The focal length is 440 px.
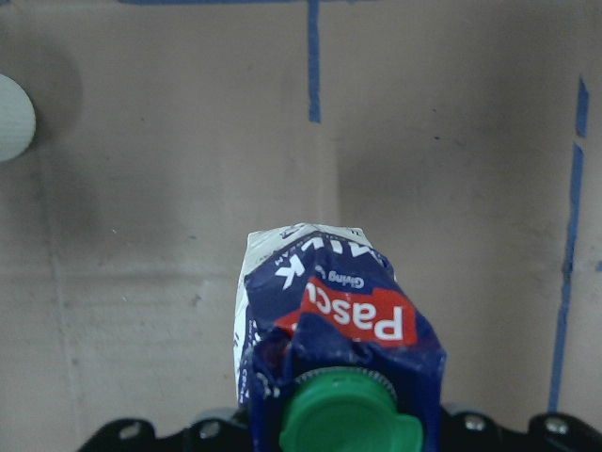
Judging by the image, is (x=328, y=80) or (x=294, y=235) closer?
(x=294, y=235)

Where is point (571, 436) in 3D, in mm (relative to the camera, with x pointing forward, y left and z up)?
(100, -62, -49)

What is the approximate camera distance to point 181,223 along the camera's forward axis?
0.41m

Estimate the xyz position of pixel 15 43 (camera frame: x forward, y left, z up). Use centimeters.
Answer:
(37.5, 24.8, 15.7)

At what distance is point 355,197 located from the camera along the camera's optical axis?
40.0 cm

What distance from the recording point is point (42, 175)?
39.7 cm

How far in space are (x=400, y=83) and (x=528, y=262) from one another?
0.674ft

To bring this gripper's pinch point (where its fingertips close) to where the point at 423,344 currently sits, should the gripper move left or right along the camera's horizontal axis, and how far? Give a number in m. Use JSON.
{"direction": "right", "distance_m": 0.023}

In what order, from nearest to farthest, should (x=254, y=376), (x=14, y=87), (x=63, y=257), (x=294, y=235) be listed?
(x=254, y=376), (x=294, y=235), (x=14, y=87), (x=63, y=257)

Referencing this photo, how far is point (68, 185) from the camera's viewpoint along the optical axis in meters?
0.40

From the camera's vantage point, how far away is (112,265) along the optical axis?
0.41 meters

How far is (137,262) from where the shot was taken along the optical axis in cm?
41.2

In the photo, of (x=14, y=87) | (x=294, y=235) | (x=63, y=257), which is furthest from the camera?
(x=63, y=257)

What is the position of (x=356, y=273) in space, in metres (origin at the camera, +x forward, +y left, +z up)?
(0.147, -0.018, -0.016)

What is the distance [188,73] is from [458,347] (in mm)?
358

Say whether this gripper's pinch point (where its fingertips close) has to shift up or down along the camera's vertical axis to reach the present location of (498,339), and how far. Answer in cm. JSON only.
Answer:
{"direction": "down", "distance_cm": 5.3}

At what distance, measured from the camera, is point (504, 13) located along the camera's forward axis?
0.37 metres

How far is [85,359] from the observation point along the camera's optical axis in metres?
0.43

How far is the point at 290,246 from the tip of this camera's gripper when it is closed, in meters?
0.05

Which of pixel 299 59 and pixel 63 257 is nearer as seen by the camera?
pixel 299 59

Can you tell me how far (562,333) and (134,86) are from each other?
1.513 feet

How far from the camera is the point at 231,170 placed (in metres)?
0.40

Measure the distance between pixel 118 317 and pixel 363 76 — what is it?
12.60 inches

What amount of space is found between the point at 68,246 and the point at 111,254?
4.1cm

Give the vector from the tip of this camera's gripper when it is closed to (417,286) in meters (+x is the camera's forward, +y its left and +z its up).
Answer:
(0.256, -0.097, 0.000)

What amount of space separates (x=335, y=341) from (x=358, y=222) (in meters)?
0.29

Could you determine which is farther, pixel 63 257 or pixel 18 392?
pixel 18 392
